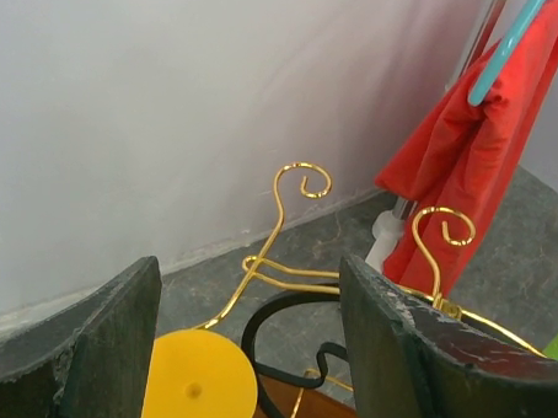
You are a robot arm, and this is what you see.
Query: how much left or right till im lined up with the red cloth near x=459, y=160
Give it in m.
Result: right 0.205
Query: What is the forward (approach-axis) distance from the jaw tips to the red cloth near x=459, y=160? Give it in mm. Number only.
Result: 246
